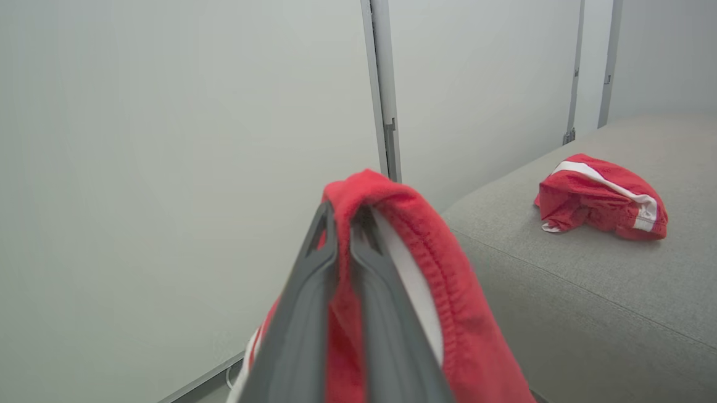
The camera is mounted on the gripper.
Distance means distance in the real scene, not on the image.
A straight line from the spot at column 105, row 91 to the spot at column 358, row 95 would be 49.5 cm long.
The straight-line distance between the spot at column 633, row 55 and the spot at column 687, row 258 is 116.2 cm.
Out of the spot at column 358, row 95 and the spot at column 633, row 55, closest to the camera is the spot at column 358, row 95.
